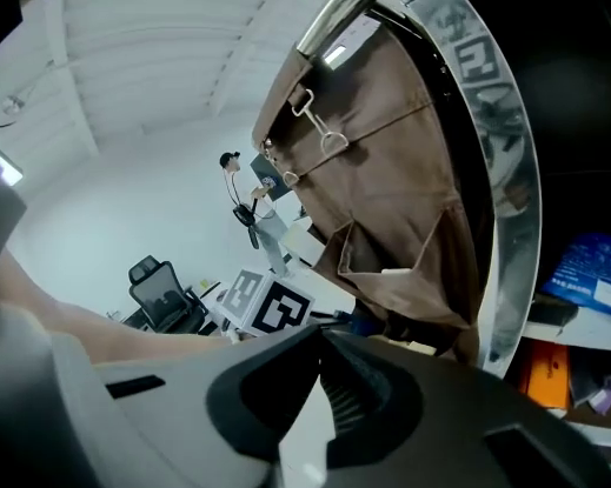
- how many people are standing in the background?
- there is one person standing back there.
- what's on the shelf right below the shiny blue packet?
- an orange item
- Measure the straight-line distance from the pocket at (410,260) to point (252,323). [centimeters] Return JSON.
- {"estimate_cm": 18.2}
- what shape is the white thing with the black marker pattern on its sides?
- a cube
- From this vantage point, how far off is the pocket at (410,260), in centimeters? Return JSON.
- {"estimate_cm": 17.7}
